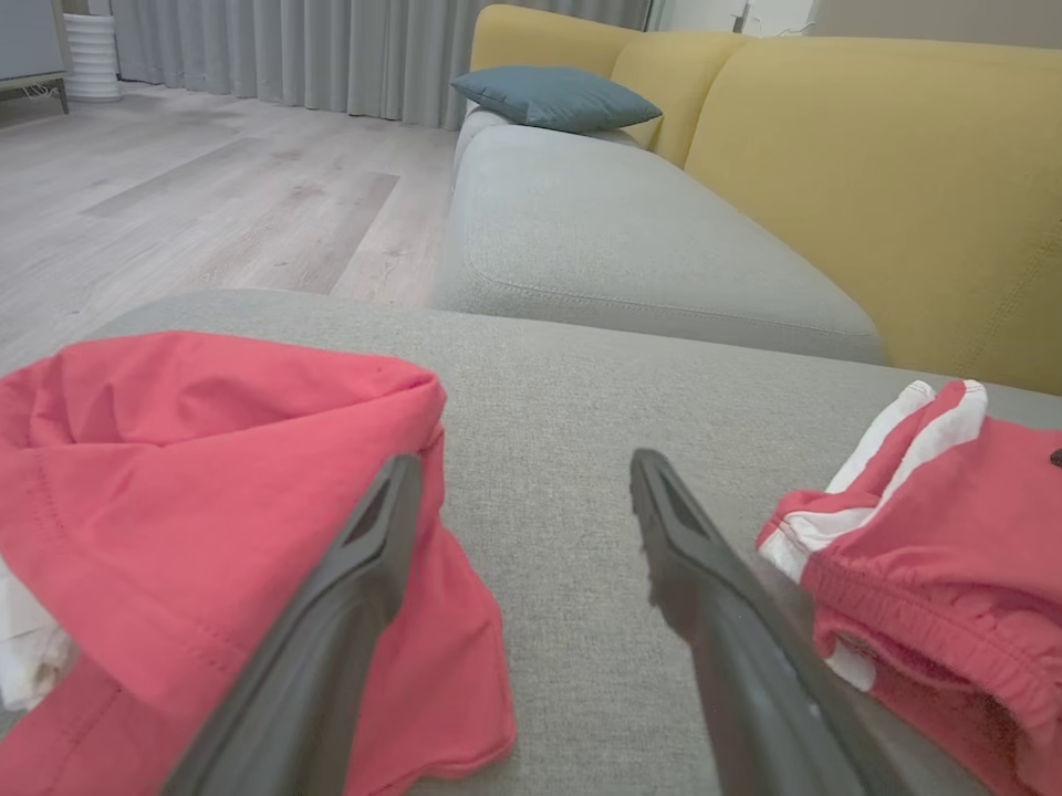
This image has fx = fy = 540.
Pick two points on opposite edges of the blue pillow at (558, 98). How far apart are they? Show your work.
True size ≈ 63.9 cm
Edge pixels: (453, 80), (658, 115)
Size in the image = sqrt((658 - 453)^2 + (115 - 80)^2) = 208 px
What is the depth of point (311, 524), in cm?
12.5
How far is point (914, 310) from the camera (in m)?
0.679
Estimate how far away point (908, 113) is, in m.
0.728
